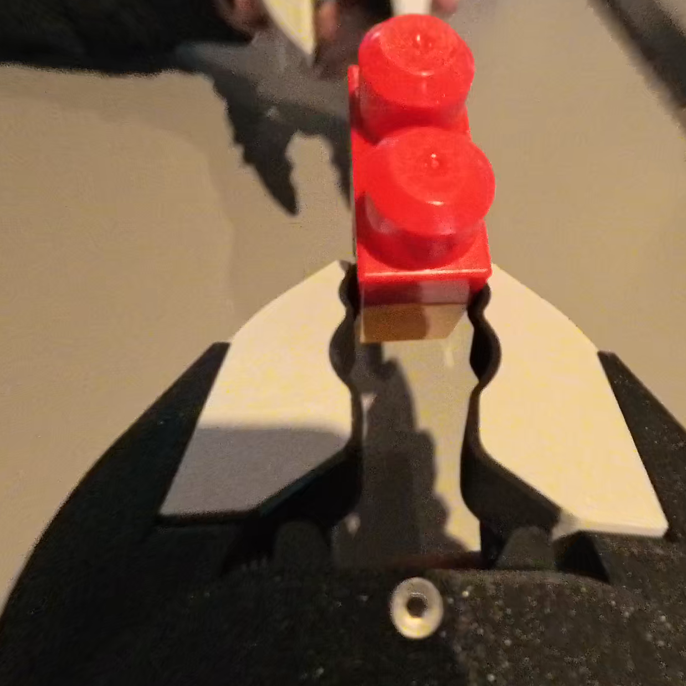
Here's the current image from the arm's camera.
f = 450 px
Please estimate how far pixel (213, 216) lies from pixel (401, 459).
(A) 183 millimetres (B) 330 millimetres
A
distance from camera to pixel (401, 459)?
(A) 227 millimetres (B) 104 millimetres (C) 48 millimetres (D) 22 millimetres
A
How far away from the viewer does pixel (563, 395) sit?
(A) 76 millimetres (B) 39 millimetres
A
